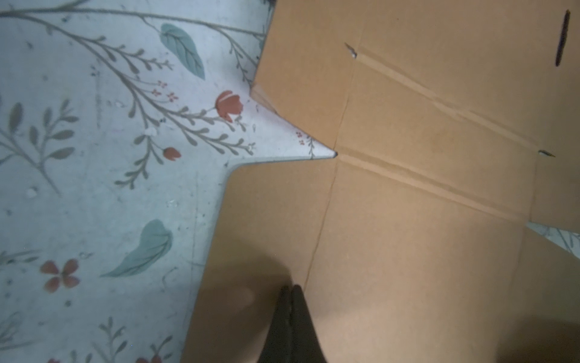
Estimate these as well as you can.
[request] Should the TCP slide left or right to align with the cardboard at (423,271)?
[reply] Going by the photo, right.
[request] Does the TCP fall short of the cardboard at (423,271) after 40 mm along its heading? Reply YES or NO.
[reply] NO
